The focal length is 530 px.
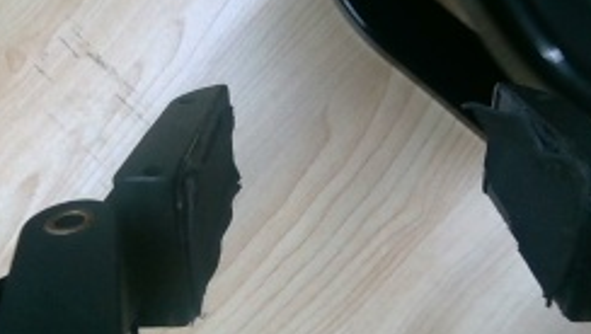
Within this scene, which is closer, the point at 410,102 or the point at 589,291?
the point at 589,291

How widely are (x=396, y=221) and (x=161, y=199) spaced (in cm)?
21.0

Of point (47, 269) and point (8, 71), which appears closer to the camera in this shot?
point (47, 269)

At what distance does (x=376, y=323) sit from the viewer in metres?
0.270

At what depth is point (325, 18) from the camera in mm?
290

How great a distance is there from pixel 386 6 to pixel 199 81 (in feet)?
0.362

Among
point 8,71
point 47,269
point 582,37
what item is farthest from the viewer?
point 8,71

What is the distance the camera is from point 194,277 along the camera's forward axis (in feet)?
0.280

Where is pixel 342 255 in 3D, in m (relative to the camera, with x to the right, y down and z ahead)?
(0.025, 0.046, 0.276)

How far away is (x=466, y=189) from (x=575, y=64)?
125 mm

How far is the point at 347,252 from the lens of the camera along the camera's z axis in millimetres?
275

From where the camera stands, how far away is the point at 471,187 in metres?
0.272

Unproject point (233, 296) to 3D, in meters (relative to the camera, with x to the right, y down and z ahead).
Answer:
(-0.032, 0.067, 0.280)

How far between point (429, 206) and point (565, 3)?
0.462ft

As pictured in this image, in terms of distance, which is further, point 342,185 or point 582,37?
point 342,185

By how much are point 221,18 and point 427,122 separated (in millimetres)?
129

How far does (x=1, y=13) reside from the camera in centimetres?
31.1

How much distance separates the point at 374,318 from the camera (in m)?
0.271

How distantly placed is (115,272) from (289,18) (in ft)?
0.809

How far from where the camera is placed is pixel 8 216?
0.976 ft

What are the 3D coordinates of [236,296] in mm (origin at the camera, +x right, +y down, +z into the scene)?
(-30, 67, 280)

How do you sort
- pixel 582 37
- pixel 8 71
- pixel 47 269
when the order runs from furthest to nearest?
pixel 8 71, pixel 582 37, pixel 47 269

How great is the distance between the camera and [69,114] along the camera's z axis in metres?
0.300
